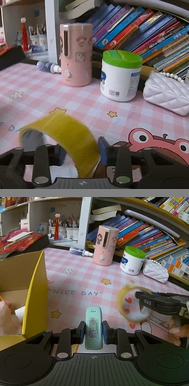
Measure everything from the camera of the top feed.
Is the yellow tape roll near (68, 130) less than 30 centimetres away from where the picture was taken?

yes

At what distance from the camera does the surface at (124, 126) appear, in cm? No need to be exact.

25

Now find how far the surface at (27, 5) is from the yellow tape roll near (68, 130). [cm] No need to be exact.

88

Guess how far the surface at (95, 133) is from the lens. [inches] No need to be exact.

9

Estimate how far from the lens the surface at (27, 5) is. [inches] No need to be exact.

26

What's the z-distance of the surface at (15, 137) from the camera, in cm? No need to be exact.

21

